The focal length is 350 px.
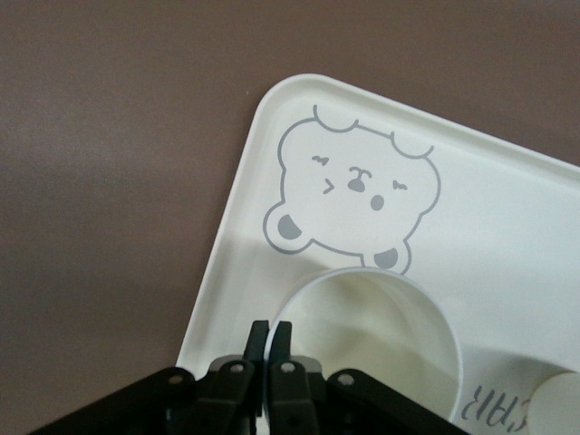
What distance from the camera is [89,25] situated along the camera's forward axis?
200 mm

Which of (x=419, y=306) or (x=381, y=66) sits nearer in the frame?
(x=419, y=306)

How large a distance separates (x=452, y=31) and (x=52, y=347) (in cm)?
30.7

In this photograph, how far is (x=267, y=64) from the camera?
0.683 ft

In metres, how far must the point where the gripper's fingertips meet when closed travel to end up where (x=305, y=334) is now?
0.046

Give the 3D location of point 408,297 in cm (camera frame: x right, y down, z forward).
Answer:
(5.8, 3.8, 17.5)

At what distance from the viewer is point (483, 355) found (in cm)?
22.0

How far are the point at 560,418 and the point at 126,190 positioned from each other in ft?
0.939

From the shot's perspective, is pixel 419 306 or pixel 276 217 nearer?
pixel 419 306

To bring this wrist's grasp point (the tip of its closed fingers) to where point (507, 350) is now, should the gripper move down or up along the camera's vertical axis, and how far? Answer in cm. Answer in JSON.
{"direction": "down", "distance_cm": 2.0}

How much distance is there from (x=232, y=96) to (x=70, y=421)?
17.3 cm

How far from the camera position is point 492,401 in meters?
0.223

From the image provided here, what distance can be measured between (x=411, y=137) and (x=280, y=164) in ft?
0.267

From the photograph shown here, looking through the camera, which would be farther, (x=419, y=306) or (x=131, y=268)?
(x=131, y=268)

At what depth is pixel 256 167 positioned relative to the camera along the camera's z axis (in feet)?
0.671

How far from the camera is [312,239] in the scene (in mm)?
208

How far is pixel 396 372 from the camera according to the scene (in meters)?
0.181

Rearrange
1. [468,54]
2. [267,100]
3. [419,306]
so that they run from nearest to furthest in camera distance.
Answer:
[419,306], [267,100], [468,54]

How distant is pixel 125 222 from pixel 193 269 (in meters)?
0.048

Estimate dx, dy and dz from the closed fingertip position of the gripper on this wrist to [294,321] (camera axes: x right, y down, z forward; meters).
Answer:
(0.012, -0.004, 0.040)

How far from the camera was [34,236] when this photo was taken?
20.0cm

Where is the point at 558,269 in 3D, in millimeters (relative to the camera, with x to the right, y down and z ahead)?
(170, 31, 223)

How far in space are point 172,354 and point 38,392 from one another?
7.9cm

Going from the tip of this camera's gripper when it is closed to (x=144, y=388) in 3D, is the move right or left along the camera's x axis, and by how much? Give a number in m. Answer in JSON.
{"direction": "left", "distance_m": 0.036}

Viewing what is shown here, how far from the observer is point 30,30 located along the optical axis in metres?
0.198

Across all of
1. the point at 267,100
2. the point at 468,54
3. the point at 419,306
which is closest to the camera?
the point at 419,306

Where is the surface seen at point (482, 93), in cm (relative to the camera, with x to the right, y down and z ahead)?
(11.9, -8.0, 21.8)
